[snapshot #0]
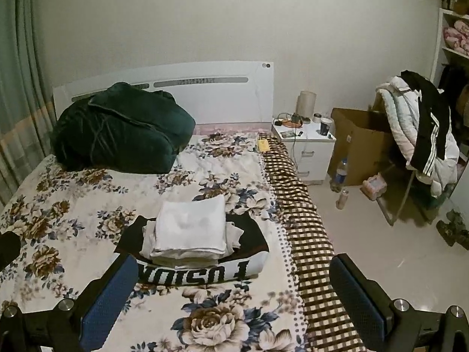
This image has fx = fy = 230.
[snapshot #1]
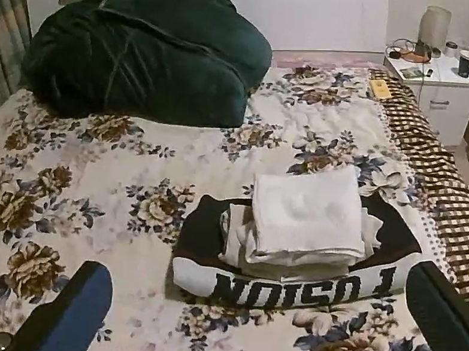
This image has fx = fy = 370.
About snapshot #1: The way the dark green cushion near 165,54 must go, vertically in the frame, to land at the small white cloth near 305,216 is down.
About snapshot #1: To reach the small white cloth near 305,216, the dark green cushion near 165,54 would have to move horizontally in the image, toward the right.
